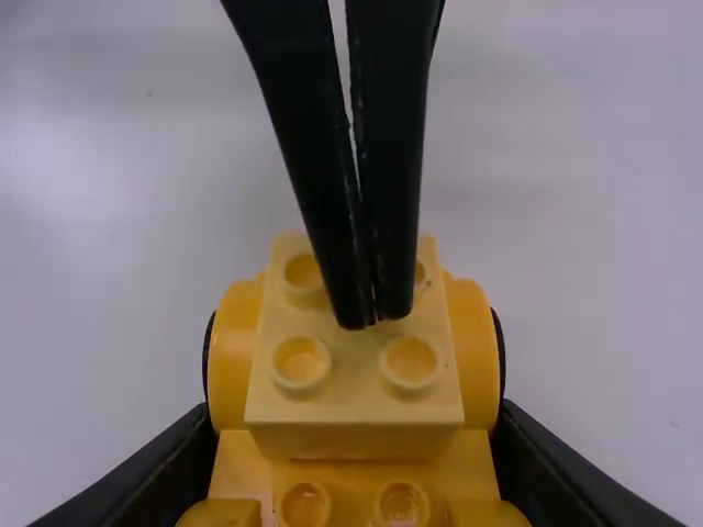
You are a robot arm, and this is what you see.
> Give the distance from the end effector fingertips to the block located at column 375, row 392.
3.6 centimeters
